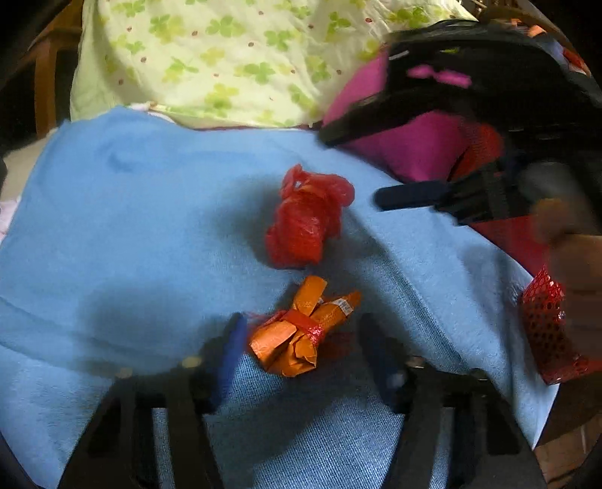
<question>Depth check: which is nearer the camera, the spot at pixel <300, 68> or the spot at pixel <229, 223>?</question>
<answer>spot at pixel <229, 223></answer>
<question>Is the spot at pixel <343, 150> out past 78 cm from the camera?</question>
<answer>No.</answer>
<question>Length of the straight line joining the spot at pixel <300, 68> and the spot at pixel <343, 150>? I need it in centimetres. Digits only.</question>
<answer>44.7</answer>
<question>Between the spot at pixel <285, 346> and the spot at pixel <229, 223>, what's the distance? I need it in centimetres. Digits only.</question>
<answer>13.5</answer>
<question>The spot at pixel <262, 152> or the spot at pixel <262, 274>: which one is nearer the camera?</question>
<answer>spot at pixel <262, 274></answer>
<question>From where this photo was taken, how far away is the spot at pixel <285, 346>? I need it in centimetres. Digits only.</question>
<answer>11.5</answer>
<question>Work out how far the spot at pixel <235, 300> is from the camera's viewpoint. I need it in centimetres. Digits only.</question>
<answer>15.1</answer>
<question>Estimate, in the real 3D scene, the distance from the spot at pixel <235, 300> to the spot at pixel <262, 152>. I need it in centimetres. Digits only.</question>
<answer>28.7</answer>
